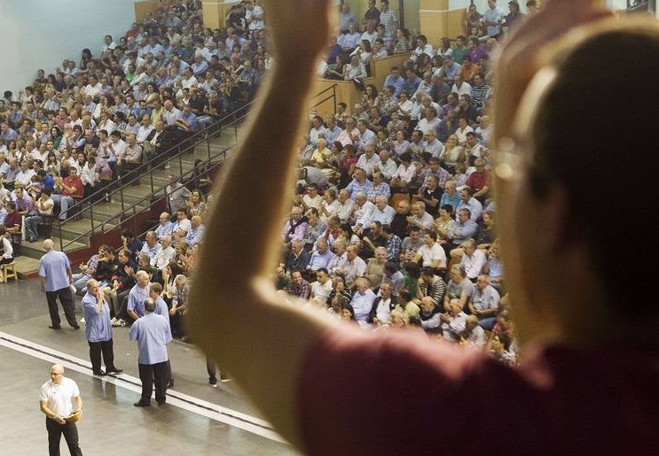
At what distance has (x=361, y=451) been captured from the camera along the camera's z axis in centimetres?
89

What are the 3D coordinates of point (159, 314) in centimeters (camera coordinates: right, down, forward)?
(-181, 92, 1345)

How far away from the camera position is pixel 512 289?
1019 mm

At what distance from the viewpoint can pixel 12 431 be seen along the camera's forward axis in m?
13.4

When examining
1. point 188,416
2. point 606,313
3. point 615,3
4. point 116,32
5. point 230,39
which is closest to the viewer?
point 606,313

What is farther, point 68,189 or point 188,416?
point 68,189

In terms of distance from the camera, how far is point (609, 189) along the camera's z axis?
86 cm

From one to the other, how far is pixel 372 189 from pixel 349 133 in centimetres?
200

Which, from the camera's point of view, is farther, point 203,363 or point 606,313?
point 203,363

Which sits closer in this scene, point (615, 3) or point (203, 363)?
point (203, 363)

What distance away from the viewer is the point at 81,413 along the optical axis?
1293 cm

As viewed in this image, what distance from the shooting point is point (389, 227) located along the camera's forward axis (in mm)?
15285

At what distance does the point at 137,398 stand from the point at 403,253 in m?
3.38

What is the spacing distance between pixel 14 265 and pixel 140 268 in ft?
12.7

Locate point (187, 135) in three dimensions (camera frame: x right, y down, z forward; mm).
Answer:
(-2386, -1549, 21129)

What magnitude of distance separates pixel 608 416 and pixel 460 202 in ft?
46.1

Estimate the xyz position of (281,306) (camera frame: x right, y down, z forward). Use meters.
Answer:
(-0.04, 0.06, 0.96)

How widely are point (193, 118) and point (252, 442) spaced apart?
9.33 metres

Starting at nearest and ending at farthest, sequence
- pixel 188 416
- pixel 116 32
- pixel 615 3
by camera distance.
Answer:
pixel 188 416
pixel 615 3
pixel 116 32

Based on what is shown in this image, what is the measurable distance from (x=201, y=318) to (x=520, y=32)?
1.60 ft

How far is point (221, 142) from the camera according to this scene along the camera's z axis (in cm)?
2110

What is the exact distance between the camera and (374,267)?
1409cm

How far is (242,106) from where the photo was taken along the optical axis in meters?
21.4
